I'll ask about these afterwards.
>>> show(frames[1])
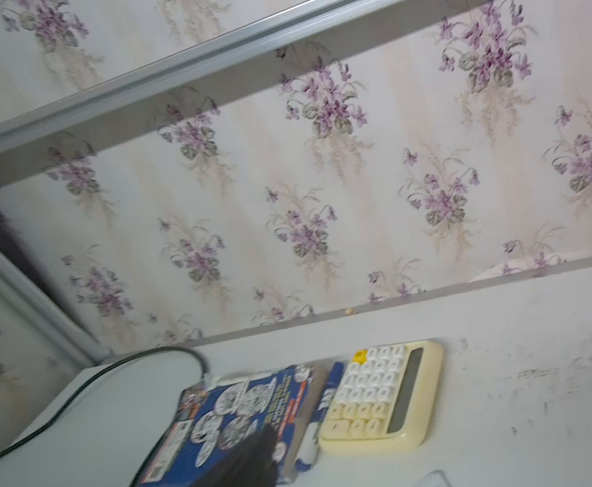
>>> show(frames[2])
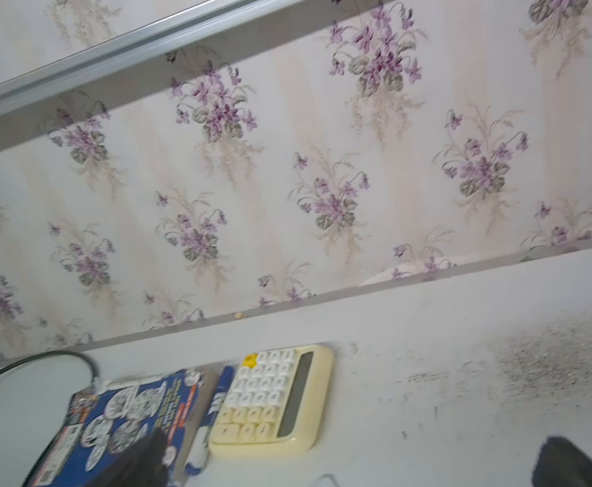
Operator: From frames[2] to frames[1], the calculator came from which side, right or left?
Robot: left
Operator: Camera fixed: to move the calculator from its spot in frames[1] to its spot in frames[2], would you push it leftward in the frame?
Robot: yes
